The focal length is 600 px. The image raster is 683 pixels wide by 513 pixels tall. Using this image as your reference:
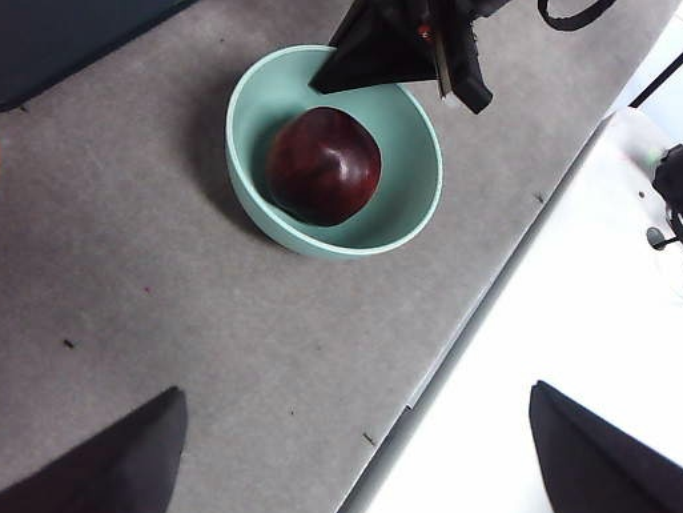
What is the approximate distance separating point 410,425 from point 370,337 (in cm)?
5.4

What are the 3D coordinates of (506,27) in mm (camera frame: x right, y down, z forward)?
(131, -181, 476)

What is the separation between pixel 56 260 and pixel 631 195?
41.2 cm

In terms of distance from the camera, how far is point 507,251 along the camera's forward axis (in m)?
0.408

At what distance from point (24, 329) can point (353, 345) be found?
0.163 m

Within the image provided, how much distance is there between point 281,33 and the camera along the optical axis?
38.9cm

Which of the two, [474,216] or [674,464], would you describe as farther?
[474,216]

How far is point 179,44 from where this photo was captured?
0.357 metres

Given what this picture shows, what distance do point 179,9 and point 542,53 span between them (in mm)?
286

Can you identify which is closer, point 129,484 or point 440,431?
point 129,484

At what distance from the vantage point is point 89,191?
0.311 m

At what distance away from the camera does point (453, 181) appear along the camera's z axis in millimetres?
408

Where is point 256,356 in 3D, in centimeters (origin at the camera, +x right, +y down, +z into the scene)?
(-4.5, 5.2, 31.8)

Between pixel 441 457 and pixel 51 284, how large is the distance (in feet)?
0.734

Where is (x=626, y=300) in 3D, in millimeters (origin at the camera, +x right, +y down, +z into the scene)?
(208, 32, 437)

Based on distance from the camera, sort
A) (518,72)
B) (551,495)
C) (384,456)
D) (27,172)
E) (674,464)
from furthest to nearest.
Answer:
(518,72) > (384,456) > (27,172) > (551,495) > (674,464)

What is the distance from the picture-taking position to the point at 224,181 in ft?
1.122

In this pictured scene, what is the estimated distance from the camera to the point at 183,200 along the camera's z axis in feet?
1.079

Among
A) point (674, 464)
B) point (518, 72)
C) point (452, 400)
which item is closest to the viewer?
point (674, 464)

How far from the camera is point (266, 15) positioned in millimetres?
389

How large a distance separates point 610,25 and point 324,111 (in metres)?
0.354

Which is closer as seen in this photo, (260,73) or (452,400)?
(260,73)

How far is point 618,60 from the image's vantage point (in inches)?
20.49
